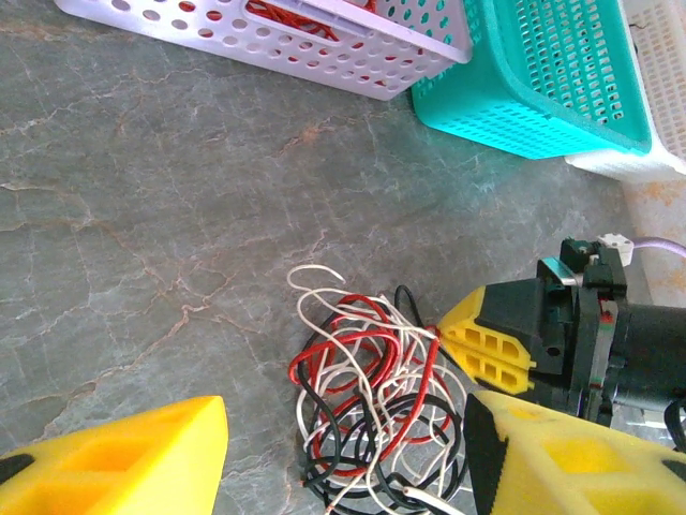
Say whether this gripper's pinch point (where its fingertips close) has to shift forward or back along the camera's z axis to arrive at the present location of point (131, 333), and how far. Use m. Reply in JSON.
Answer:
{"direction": "forward", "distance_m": 0.116}

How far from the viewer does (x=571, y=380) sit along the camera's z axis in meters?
0.206

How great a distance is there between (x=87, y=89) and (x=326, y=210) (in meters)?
0.156

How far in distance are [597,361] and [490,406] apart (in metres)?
0.153

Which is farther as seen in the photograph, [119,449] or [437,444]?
[437,444]

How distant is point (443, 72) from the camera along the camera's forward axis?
0.324 metres

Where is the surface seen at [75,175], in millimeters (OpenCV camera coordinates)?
(-131, -42, 209)

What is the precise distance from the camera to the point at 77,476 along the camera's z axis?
0.201ft

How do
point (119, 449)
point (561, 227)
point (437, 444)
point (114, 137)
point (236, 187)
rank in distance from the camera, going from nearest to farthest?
point (119, 449), point (114, 137), point (236, 187), point (437, 444), point (561, 227)

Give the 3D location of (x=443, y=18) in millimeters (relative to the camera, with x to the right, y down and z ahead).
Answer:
(78, -176, 308)

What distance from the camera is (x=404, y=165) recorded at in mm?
353

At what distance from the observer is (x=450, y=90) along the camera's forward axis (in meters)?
0.324

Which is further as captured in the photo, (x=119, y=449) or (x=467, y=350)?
(x=467, y=350)

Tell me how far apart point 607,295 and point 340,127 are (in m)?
0.210

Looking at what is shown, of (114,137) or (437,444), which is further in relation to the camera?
(437,444)

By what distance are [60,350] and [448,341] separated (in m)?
0.214

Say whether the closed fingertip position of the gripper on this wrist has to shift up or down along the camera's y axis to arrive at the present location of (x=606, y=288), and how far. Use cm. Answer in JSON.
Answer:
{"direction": "up", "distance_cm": 2.0}

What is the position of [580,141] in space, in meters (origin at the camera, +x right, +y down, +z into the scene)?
(0.219, -0.106, 0.377)

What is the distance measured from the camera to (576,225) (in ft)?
1.684

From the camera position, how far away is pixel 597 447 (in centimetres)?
6.8

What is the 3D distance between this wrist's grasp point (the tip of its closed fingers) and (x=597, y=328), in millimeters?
158

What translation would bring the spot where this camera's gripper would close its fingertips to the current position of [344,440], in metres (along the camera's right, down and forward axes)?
(0.003, 0.075, 0.161)

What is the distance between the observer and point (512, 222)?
432 millimetres

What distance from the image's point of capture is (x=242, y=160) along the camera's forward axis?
266 mm

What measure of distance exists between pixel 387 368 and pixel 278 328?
7.9 centimetres

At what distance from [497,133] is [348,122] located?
0.484 feet

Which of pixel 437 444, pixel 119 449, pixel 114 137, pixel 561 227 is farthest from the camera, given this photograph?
pixel 561 227
